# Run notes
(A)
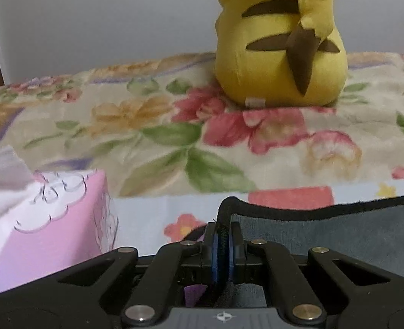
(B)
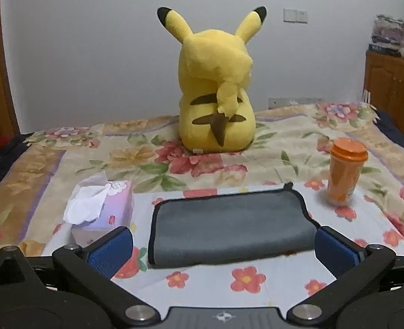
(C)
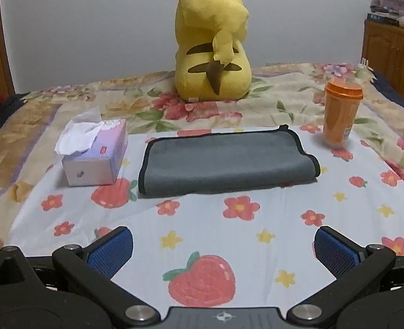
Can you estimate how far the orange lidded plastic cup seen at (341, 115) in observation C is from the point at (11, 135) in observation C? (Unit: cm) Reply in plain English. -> They're about 79.8cm apart.
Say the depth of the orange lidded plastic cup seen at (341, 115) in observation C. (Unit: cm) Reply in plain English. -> Estimated at 50.2cm.
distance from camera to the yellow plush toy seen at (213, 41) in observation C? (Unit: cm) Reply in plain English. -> Estimated at 71.4cm.
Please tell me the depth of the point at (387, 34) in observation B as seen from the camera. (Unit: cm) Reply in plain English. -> 144.8cm from the camera.
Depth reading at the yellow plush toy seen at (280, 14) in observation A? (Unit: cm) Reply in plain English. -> Close to 36.0cm.
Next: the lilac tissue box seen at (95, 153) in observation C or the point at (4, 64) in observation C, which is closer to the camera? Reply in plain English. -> That's the lilac tissue box seen at (95, 153) in observation C.
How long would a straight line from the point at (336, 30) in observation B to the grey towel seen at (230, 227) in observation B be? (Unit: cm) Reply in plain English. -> About 175.2cm apart.
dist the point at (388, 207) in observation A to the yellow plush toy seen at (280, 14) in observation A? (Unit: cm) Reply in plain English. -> Straight line: 30.6cm.
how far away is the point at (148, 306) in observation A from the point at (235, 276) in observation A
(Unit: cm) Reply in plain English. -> Roughly 4.4cm.
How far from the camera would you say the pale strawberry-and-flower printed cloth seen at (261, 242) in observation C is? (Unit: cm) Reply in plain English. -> The depth is 34.9cm.
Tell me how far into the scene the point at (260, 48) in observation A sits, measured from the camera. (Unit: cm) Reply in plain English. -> It's 37.5cm away.
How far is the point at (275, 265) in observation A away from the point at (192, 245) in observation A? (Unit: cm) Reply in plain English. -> It's about 3.5cm.
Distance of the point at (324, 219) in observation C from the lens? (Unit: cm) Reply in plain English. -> Roughly 37.4cm.
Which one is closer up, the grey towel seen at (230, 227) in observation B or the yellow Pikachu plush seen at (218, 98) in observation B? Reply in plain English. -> The grey towel is in front.
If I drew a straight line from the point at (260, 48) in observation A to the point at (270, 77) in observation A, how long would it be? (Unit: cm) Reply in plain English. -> Somewhere around 4.5cm.
